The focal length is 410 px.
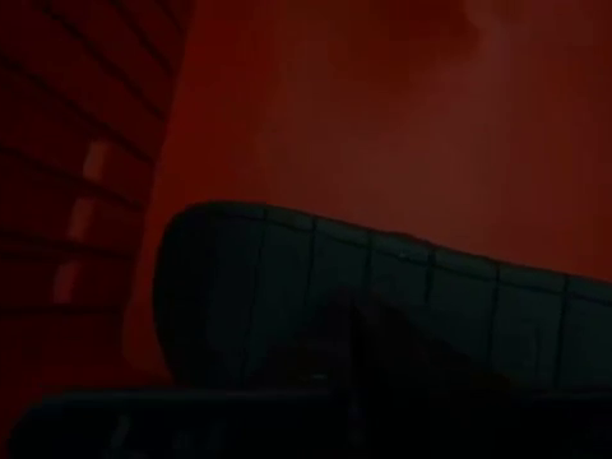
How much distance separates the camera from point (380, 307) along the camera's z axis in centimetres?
8.7

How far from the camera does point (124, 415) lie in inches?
1.38

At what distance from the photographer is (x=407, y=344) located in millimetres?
70

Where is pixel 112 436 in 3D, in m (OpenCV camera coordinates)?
(-0.017, 0.018, 0.036)

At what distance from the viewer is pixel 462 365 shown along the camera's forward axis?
0.063 m

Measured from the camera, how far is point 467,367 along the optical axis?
62 millimetres

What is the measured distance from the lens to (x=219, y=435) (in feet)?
0.117

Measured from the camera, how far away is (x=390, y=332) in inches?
2.93

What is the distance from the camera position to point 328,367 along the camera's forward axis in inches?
2.44

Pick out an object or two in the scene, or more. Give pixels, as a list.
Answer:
- black ribbed sole [409,306]
